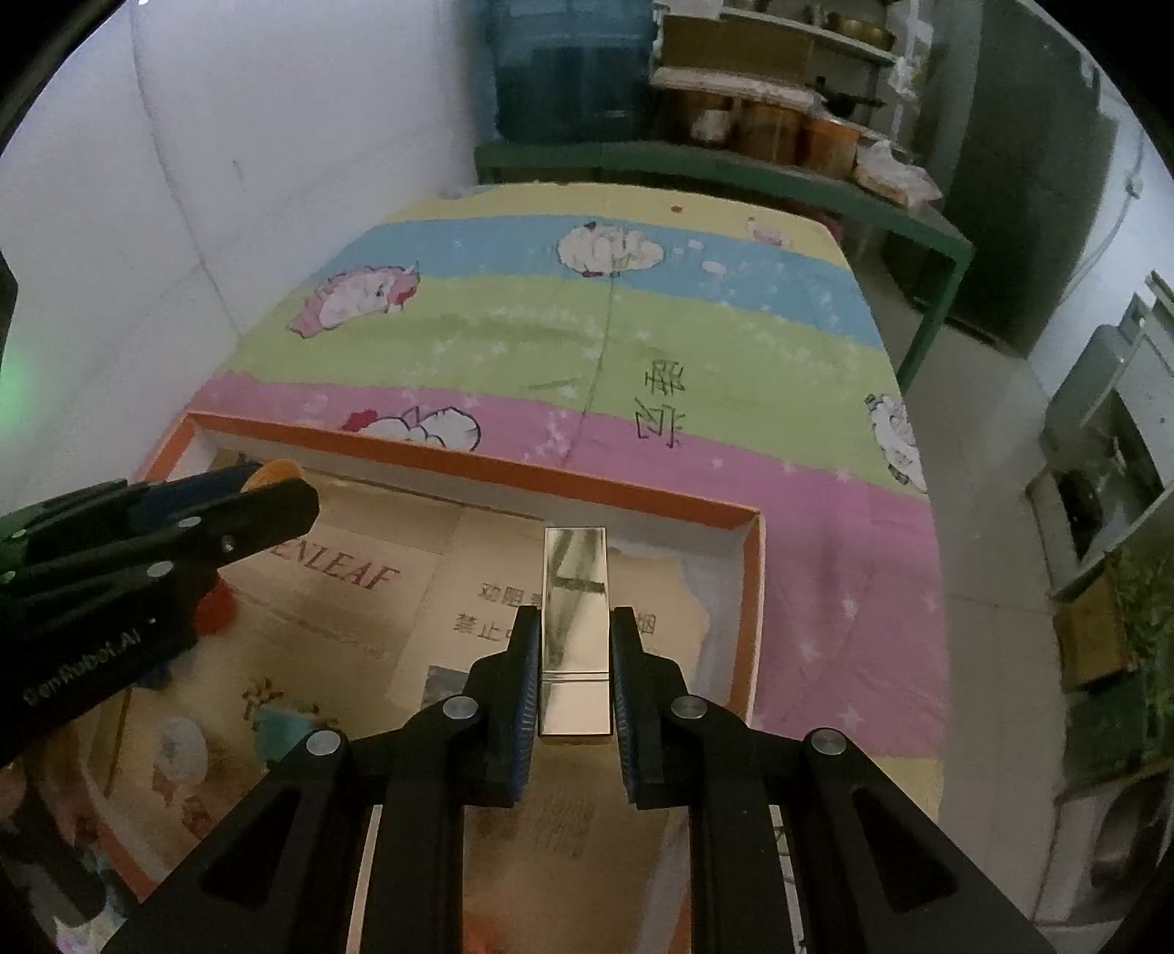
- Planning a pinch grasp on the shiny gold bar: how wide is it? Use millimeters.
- 17 mm.
